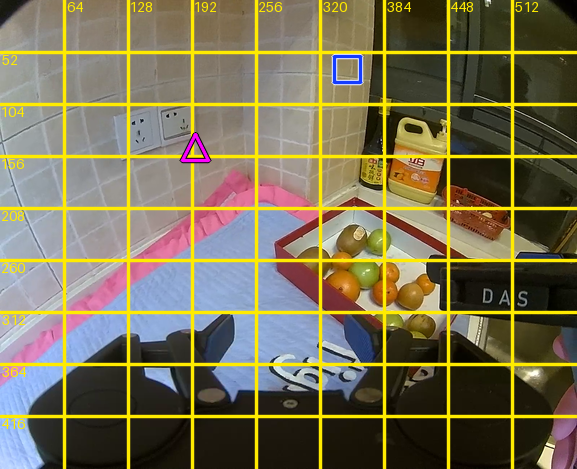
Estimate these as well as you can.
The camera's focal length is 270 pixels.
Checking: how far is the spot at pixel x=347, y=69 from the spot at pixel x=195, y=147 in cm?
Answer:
38.0 centimetres
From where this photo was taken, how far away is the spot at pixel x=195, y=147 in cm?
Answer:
51.8 centimetres
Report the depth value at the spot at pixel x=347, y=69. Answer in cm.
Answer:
49.6 centimetres
